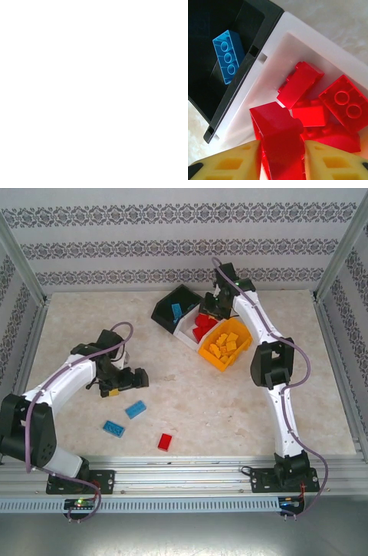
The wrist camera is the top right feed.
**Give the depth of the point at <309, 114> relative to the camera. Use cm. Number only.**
14.2

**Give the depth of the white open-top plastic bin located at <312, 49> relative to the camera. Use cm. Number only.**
9.2

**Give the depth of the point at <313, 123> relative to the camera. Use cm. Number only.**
14.2

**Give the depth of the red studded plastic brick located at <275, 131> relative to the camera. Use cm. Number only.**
8.1

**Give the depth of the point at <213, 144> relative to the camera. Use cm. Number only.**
14.5

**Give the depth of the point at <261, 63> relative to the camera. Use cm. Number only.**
11.0

